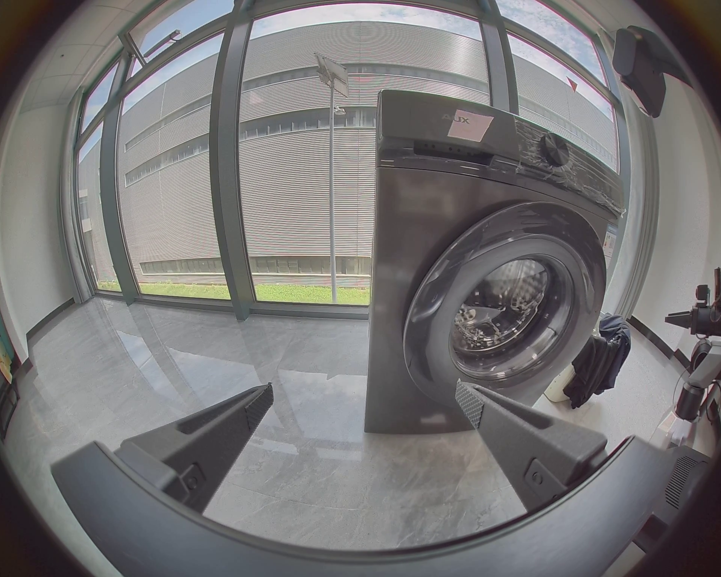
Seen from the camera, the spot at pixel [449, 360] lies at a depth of 0.360 metres.
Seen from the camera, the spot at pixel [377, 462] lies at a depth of 0.465 metres.
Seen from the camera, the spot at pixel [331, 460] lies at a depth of 0.468 metres.
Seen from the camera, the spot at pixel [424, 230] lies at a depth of 0.281 metres.
